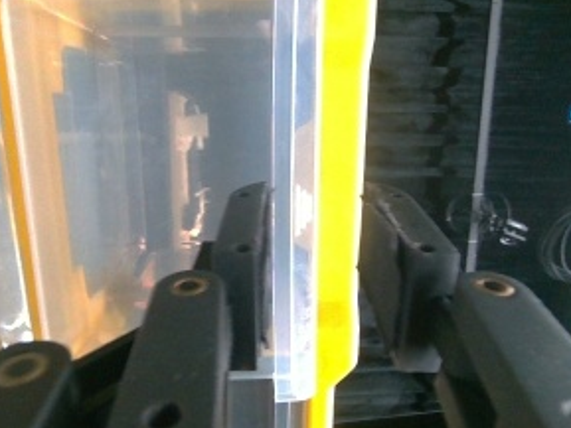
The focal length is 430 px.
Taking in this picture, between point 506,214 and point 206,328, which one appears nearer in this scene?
point 206,328

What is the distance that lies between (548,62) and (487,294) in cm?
229.7

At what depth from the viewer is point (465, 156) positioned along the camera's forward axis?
198.4 cm

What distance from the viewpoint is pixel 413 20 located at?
6.225 ft

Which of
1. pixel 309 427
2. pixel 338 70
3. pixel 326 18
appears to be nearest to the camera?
pixel 326 18

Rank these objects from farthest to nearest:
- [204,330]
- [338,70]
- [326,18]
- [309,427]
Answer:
[309,427], [338,70], [326,18], [204,330]

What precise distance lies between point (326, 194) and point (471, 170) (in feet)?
6.765

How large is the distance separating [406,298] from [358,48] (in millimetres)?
82

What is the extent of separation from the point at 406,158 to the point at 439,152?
6.11 inches

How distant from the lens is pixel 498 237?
1.972 m

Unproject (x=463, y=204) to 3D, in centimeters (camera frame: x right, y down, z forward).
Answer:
(83.3, -4.7, 201.5)

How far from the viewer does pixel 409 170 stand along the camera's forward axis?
199.3 centimetres

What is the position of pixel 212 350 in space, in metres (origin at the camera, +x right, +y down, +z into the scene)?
(-0.010, 0.019, 0.060)

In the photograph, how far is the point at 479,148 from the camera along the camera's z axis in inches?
77.88

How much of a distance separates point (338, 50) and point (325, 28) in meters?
0.019

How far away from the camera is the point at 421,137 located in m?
1.966

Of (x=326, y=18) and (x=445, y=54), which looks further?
(x=445, y=54)

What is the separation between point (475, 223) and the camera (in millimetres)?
1998

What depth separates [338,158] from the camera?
0.127m

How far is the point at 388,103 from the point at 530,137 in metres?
0.683

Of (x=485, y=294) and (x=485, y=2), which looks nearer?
(x=485, y=294)

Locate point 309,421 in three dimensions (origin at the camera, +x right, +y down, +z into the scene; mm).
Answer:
(9, 76, 158)

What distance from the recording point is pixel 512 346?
0.057 m
